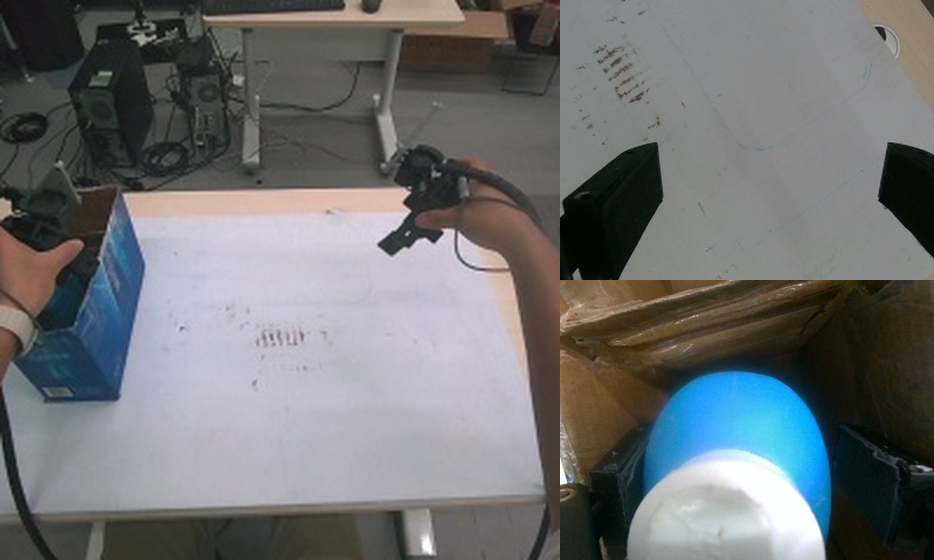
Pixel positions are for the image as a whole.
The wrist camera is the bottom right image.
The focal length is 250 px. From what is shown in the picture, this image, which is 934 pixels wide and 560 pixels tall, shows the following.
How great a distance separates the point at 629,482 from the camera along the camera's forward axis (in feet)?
0.209

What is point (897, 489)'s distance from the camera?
0.219ft

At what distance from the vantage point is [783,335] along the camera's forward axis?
0.477ft

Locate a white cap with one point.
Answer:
(727,512)

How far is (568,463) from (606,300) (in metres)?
0.064

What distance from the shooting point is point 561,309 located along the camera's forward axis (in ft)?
0.236

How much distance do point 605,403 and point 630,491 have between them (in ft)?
0.121

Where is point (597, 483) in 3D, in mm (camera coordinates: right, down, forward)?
(-37, 16, 59)

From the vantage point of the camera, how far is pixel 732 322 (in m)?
0.106

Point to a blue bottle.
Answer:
(740, 425)

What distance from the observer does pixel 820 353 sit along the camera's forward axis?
154 millimetres

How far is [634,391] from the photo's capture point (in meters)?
0.106

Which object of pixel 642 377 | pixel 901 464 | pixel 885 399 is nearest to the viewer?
pixel 901 464

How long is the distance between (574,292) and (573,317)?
12mm

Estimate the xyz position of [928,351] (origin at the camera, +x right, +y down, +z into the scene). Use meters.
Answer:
(0.045, -0.017, 0.067)

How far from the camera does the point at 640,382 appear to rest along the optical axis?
11.3 cm

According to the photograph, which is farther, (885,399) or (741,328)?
(741,328)

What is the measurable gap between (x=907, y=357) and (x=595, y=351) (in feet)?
0.326

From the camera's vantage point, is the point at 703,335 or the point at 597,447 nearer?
the point at 597,447
